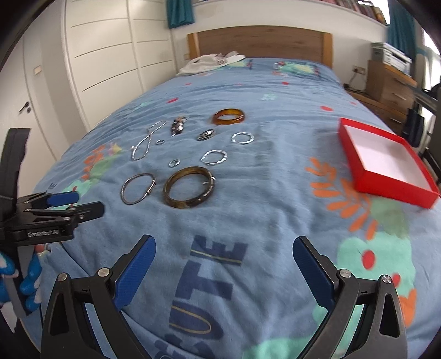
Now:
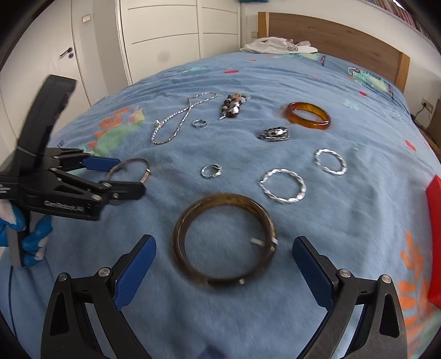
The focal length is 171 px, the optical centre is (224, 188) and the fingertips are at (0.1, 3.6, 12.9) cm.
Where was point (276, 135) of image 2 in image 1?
[207, 135]
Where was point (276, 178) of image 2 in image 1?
[209, 155]
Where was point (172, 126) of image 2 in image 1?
[143, 147]
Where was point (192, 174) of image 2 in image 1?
[164, 168]
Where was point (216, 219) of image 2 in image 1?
[183, 181]
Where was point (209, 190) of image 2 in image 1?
[176, 170]
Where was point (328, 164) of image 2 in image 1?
[240, 140]
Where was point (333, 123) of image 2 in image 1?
[248, 116]
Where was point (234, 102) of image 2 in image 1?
[178, 123]
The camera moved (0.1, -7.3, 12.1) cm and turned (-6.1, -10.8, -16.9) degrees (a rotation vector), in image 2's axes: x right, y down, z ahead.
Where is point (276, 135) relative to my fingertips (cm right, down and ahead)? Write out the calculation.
In image 1: (207, 135)
Lens distortion: small
Corrected for the turn = (207, 135) rotated by (6.1, 10.8, 16.9) degrees = (259, 116)
Shift in y = 116 - 135 = -19 px
Pixels from centre = 116 - 188 = -72 px
Depth = (focal length × move down - pixels from centre × move ahead) / shift = (171 × (-7.3) - (-72) × 12.1) / (-19) = (-1248.3 - (-871.2)) / (-19) = -377.1 / (-19) = 19.8 cm
Right of the camera ≈ 6.5 cm
Down from the camera ≈ -6.6 cm
From the fingertips = (right, down, depth) - fingertips = (6.5, -6.6, 19.8) - (0.1, 3.6, 12.9) = (6.4, -10.2, 6.9) cm
Would the fingertips close on that exact spot? no
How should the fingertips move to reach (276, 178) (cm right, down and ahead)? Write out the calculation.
In image 1: (209, 155)
Lens distortion: small
Corrected for the turn = (209, 155) rotated by (6.1, 10.8, 16.9) degrees = (254, 137)
Shift in y = 137 - 178 = -41 px
Pixels from centre = 137 - 188 = -51 px
Depth = (focal length × move down - pixels from centre × move ahead) / shift = (171 × (-7.3) - (-51) × 12.1) / (-41) = (-1248.3 - (-617.1)) / (-41) = -631.2 / (-41) = 15.4 cm
Right of the camera ≈ 4.9 cm
Down from the camera ≈ -0.9 cm
From the fingertips = (right, down, depth) - fingertips = (4.9, -0.9, 15.4) - (0.1, 3.6, 12.9) = (4.8, -4.5, 2.5) cm
Would the fingertips close on that exact spot? no
